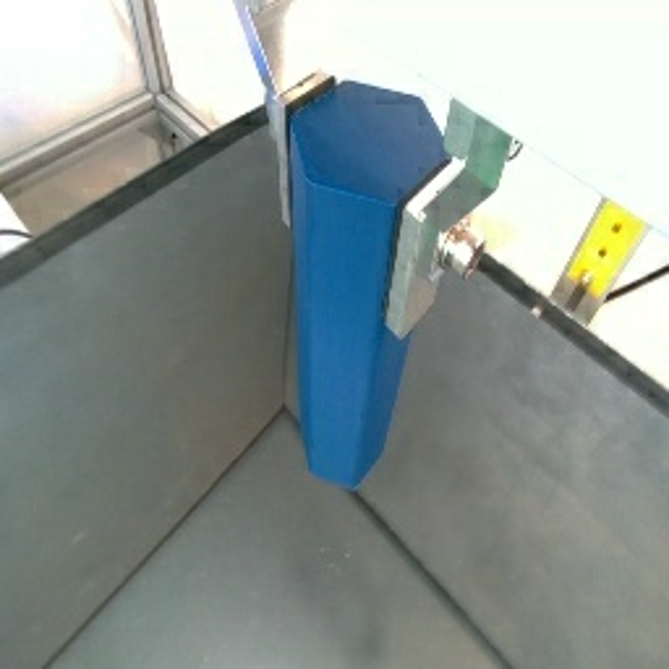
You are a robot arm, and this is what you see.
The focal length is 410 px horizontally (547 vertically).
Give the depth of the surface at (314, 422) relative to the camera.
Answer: Approximately 190 millimetres.
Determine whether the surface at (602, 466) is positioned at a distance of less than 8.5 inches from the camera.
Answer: No.
